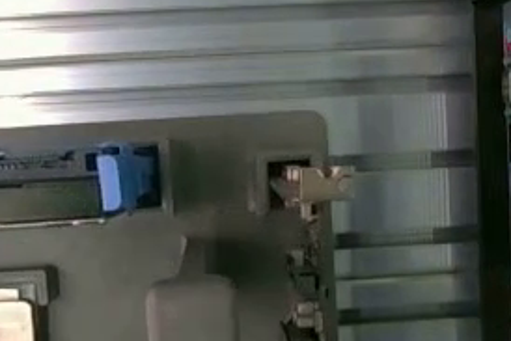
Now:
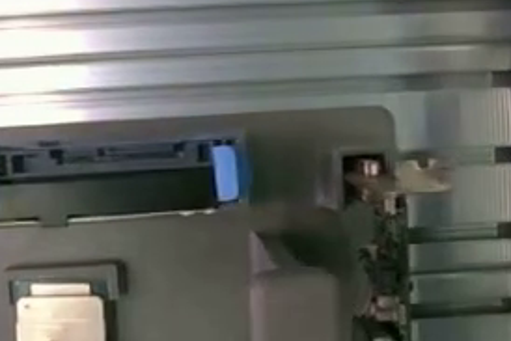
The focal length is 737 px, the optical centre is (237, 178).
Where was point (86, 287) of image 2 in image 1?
[14, 293]
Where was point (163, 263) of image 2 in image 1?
[94, 269]
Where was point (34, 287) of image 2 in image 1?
out of view
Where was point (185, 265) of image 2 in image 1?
[116, 271]
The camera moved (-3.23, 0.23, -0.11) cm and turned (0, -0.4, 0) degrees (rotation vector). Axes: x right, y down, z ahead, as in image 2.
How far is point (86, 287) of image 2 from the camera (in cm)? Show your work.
Same point in image 1: (14, 293)
Lens distortion: small
Corrected for the turn = (14, 293) rotated by (0, 0.4, 0) degrees = (20, 293)
Shift in x = 20 − 86 = -66 px
Pixels from centre = 20 − 237 = -217 px
Depth = (focal length × move right − pixels from centre × move ahead) / shift = (737 × (-3.23) − (-217) × (-0.11)) / (-66) = (-2380.51 − 23.87) / (-66) = -2404.38 / (-66) = 36.4 cm
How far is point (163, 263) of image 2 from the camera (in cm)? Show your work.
Same point in image 1: (94, 269)
Lens distortion: small
Corrected for the turn = (94, 269) rotated by (0, 0.4, 0) degrees = (99, 269)
Shift in x = 99 − 163 = -64 px
Pixels from centre = 99 − 237 = -138 px
Depth = (focal length × move right − pixels from centre × move ahead) / shift = (737 × (-3.23) − (-138) × (-0.11)) / (-64) = (-2380.51 − 15.18) / (-64) = -2395.69 / (-64) = 37.4 cm
